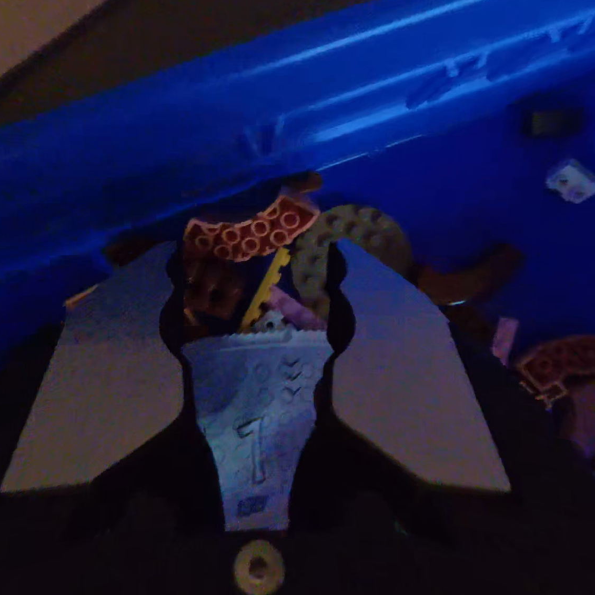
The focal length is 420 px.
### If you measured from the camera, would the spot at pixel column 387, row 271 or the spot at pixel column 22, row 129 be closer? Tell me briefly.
The spot at pixel column 22, row 129, I think.

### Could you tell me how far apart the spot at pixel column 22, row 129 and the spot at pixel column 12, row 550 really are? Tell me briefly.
Approximately 6.0 cm.

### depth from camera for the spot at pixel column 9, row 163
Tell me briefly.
I'd estimate 6.5 cm.

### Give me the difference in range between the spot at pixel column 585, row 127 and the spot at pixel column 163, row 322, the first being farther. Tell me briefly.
That's about 8.2 cm.

